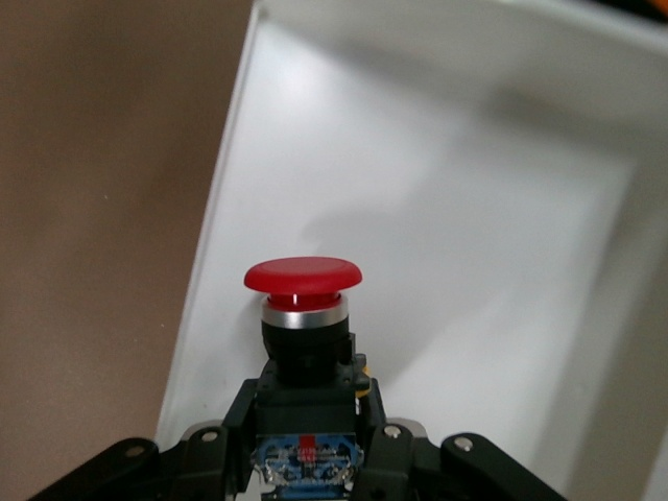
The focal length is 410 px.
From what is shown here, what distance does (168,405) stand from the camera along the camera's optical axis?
0.577 feet

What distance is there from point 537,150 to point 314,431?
0.490ft

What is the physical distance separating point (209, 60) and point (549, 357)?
11.67 inches

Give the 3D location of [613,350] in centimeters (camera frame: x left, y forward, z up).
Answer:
(-13.3, 19.2, -4.7)

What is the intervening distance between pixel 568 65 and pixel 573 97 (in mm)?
15

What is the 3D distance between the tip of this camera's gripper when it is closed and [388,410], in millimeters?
47

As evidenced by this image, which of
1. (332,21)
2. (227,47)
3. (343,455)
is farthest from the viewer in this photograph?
(227,47)

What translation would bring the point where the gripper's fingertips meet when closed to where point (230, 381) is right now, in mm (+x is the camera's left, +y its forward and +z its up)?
(36, 14, 3)

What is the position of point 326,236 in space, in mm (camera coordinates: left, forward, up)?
(4, 175, 7)

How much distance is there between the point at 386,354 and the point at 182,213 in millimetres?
207

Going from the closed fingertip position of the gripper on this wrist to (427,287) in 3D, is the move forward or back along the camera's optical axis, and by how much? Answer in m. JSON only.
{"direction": "forward", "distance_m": 0.019}

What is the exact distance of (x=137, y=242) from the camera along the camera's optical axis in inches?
12.38

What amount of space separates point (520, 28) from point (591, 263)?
0.357 feet

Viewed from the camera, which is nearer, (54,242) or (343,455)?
(343,455)

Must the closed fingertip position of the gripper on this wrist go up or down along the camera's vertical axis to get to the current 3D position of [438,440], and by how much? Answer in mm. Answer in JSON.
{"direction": "down", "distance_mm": 31}

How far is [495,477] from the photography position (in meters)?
0.094

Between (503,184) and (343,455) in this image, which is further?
(503,184)

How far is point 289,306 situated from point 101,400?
0.287 metres

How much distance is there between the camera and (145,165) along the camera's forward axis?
30.6 cm

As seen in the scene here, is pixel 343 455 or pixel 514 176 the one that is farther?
pixel 514 176

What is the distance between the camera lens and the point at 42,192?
30.4cm

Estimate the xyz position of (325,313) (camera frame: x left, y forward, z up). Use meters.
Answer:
(0.004, 0.130, -0.020)

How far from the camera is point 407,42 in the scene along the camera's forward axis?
6.50 inches

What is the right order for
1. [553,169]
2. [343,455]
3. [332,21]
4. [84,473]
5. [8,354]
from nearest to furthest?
[84,473] < [343,455] < [332,21] < [553,169] < [8,354]

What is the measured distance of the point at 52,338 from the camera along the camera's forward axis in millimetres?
321

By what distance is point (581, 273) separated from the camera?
188 millimetres

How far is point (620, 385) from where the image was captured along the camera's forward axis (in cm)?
19.2
